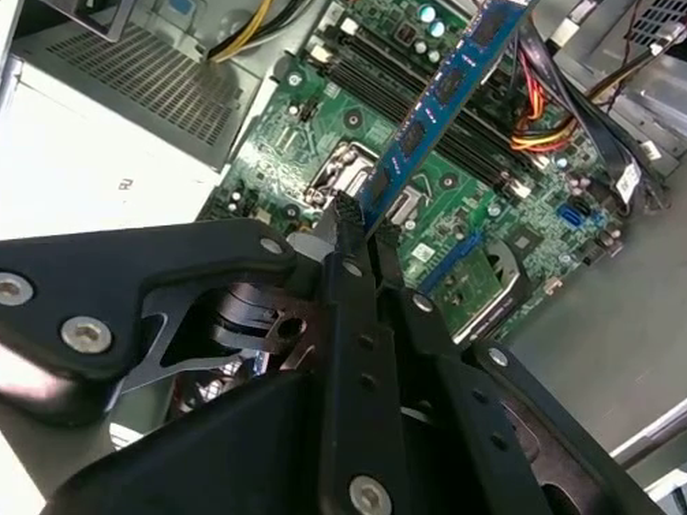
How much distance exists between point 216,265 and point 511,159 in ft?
0.93

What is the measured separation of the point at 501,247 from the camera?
342 millimetres

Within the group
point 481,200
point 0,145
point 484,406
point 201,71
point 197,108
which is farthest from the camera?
point 481,200

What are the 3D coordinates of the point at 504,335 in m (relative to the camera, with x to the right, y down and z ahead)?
(0.125, 0.061, 0.425)

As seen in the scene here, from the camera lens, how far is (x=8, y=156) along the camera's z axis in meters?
0.20

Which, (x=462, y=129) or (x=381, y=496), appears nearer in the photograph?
(x=381, y=496)

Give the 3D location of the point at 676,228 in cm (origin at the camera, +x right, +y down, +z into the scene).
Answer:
(20.4, -1.7, 34.1)

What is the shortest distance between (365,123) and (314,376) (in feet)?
0.89

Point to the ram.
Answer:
[450,85]

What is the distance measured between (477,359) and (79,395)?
0.08 m

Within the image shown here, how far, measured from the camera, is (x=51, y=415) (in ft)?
0.22

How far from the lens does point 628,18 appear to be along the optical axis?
1.021 feet

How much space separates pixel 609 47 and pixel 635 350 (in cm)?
17.5

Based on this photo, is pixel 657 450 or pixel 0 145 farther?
pixel 657 450

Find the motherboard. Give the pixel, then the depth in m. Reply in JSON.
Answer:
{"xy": [318, 101], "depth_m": 0.330}

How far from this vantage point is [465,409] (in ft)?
0.29

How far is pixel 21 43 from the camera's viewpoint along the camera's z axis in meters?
0.19

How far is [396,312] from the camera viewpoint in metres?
0.12

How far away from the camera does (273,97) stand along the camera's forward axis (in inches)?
12.99
